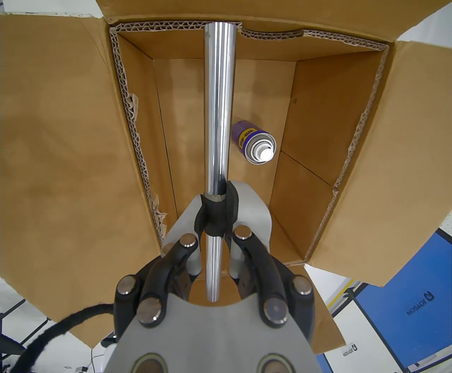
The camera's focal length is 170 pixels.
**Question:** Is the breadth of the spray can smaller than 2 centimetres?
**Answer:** no

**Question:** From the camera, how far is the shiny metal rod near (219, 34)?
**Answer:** Roughly 8.2 centimetres from the viewpoint.

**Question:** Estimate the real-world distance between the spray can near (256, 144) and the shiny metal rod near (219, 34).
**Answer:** It's about 15.0 centimetres.

